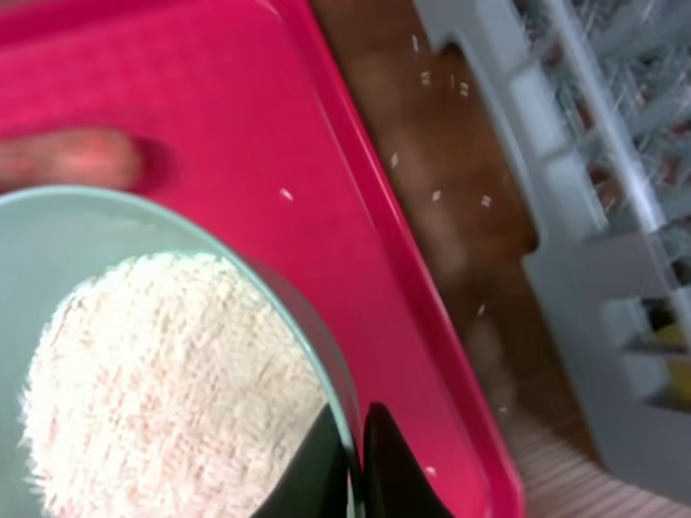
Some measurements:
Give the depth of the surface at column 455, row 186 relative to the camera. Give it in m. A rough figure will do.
0.31m
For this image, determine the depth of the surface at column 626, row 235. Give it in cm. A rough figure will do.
22cm
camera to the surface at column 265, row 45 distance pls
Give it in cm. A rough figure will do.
29cm
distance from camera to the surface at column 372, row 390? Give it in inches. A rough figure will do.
11in
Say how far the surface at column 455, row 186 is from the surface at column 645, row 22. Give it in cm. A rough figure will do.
13cm
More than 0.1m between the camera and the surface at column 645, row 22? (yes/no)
yes
